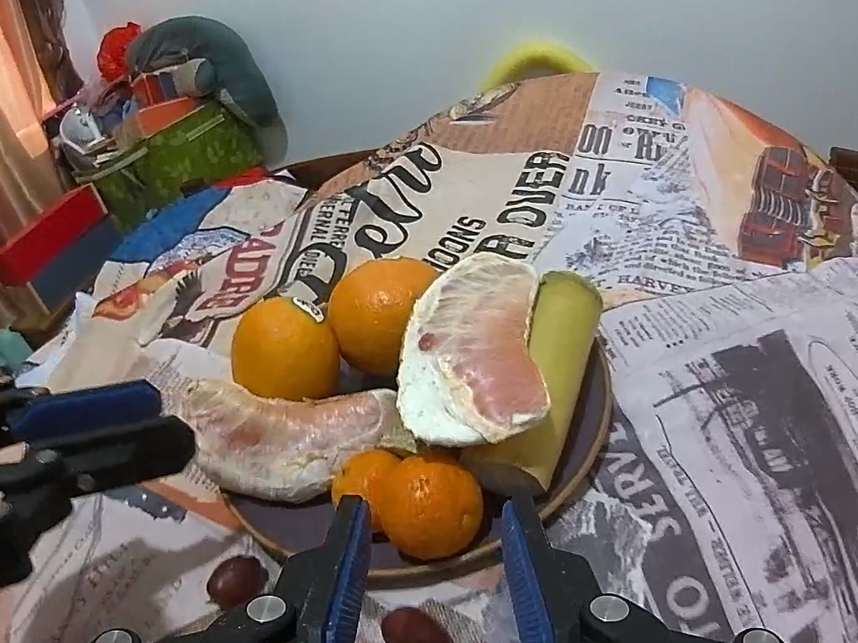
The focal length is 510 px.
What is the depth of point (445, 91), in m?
1.334
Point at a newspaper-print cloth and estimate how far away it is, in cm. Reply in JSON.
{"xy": [802, 469], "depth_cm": 18.0}
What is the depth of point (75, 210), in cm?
89.9
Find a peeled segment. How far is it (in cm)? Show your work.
Location: (471, 383)
Endpoints: (402, 356), (526, 345)
Size in pixels = sqrt((526 - 402)**2 + (356 - 345)**2) = 124 px
Real size ~ 4.7 cm
Depth = focal length * real size / size in pixels = 510 * 4.7 / 124 = 19.3 cm
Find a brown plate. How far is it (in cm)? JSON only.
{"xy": [287, 529], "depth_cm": 20.5}
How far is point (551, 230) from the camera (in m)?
0.381
